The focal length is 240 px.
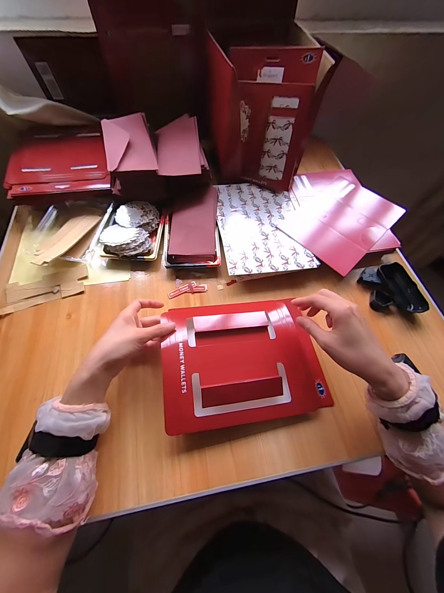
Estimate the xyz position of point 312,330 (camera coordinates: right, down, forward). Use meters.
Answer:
(0.130, 0.049, 0.347)

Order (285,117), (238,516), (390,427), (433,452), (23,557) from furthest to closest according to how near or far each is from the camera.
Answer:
(285,117)
(238,516)
(390,427)
(433,452)
(23,557)

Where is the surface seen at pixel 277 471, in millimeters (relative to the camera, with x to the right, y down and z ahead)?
(77, 241, 333)

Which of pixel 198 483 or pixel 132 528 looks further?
pixel 132 528

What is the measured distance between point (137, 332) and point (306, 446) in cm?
29.4

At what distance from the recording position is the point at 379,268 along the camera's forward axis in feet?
1.598

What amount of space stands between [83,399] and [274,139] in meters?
0.582

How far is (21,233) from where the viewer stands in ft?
1.726

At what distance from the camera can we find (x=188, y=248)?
50.4 centimetres

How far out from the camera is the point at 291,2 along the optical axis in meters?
0.516

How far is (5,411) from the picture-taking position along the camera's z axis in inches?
14.13

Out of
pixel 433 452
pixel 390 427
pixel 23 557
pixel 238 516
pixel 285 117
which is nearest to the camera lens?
pixel 23 557

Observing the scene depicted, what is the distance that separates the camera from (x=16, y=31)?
1.625 ft

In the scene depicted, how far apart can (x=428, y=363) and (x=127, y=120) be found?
775 millimetres

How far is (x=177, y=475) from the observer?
1.076 ft

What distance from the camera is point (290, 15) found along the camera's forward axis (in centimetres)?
53.1

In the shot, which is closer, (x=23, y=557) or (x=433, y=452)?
(x=23, y=557)

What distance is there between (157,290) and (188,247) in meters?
0.113

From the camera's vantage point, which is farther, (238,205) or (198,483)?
(238,205)

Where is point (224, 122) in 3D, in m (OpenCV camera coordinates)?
(0.006, -0.363, 0.503)

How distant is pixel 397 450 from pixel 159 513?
0.431 m

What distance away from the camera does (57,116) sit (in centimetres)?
56.2

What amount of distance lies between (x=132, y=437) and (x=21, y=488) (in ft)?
0.408
